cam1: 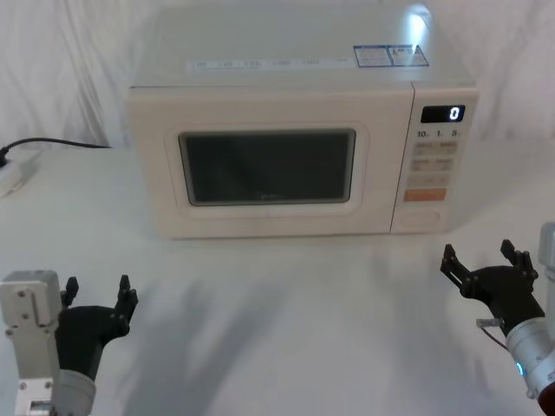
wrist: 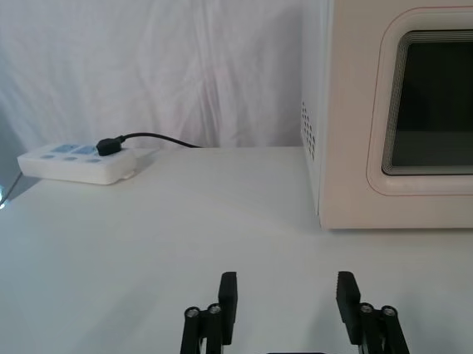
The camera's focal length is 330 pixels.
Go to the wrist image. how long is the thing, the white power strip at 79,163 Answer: around 18.1cm
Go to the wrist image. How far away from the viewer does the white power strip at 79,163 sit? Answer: Looks like 46.9cm.
